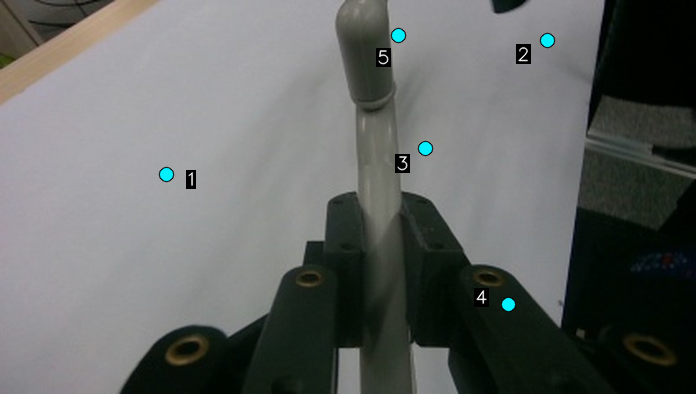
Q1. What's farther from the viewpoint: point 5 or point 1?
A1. Point 5

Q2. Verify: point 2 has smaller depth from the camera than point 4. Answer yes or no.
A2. No

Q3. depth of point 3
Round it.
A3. 30 cm

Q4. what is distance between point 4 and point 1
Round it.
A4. 28 cm

